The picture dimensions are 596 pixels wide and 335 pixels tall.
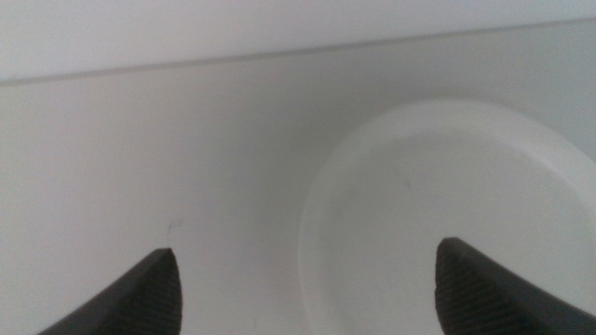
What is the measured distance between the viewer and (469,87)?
298 mm

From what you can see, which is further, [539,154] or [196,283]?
[539,154]

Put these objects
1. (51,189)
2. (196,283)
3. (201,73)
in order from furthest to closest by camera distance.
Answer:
(201,73) → (51,189) → (196,283)

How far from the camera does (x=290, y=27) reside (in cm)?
31.1

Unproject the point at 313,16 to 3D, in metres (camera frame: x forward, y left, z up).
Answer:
(0.303, -0.008, 0.110)

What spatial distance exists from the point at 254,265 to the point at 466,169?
0.144 m

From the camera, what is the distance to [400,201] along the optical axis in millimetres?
259

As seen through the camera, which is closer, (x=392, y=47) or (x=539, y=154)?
(x=539, y=154)

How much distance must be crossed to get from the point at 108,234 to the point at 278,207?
102 millimetres

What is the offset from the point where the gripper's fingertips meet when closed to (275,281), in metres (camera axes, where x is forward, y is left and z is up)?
(0.120, 0.019, -0.035)

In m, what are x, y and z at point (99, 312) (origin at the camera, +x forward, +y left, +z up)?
(0.083, 0.040, -0.028)

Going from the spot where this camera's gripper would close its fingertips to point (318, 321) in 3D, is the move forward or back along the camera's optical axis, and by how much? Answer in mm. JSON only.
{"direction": "forward", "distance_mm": 110}

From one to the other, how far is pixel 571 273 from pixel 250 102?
221 millimetres

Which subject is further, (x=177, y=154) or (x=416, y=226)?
(x=177, y=154)

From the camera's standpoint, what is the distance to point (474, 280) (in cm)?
9.5

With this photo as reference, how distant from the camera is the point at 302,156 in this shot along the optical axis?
0.892 ft

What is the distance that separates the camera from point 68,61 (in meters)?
0.301

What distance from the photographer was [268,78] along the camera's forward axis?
0.979 ft

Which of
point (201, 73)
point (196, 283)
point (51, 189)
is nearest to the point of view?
point (196, 283)

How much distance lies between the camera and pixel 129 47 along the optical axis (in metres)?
0.303

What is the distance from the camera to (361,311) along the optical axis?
0.231m

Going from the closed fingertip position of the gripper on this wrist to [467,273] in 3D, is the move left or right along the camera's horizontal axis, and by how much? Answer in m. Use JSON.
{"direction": "right", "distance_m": 0.035}

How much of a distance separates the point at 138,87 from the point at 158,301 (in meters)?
0.228

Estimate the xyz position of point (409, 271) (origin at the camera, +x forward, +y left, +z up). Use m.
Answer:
(0.241, -0.061, -0.058)

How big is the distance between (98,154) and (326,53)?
0.558 feet

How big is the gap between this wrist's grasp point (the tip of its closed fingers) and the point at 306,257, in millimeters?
127

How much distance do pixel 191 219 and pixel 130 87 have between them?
109mm
